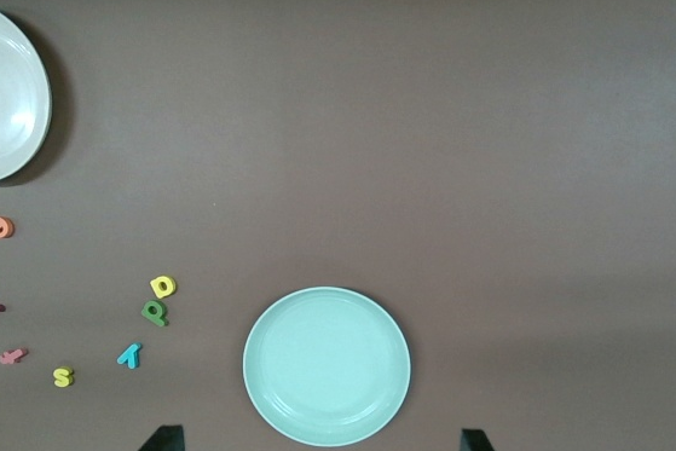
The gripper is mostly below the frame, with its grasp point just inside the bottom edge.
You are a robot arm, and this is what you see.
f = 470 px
- finger-to-blue plate seen at 325,352 gap: 40.9 cm
